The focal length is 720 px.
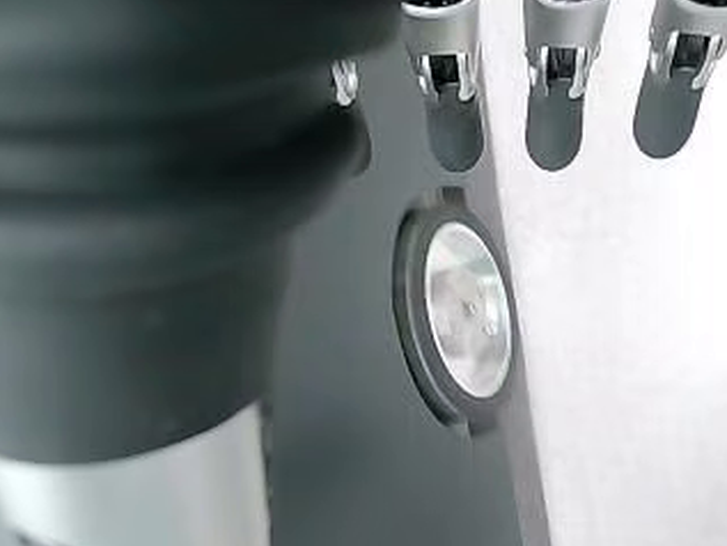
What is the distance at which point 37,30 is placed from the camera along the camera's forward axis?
5.1 centimetres

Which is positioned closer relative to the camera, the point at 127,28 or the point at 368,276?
the point at 127,28

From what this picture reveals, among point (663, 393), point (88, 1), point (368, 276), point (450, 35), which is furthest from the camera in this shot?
point (663, 393)

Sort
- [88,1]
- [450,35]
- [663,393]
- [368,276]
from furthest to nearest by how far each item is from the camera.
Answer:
[663,393]
[368,276]
[450,35]
[88,1]

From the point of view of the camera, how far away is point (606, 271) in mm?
614

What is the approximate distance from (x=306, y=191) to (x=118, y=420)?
0.026 metres

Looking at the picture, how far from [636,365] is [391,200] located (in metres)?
0.261

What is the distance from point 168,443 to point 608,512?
1.995ft

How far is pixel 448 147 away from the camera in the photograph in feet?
0.630

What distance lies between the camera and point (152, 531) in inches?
2.89

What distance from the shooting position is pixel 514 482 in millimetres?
646

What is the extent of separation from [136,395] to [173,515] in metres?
0.015

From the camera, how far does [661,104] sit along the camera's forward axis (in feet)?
0.526

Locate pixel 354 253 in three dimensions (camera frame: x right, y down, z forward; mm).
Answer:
(-5, -12, 468)

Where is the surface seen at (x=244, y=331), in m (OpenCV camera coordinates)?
(-0.011, 0.006, 0.070)

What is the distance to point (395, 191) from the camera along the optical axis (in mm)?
527

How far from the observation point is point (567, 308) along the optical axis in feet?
2.072

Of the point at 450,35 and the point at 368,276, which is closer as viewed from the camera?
the point at 450,35

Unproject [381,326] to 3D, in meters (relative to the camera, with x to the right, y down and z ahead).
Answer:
(0.012, 0.036, 0.475)

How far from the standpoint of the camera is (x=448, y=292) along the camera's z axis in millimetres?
560

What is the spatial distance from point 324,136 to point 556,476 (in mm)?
618

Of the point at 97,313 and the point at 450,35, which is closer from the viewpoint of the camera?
the point at 97,313
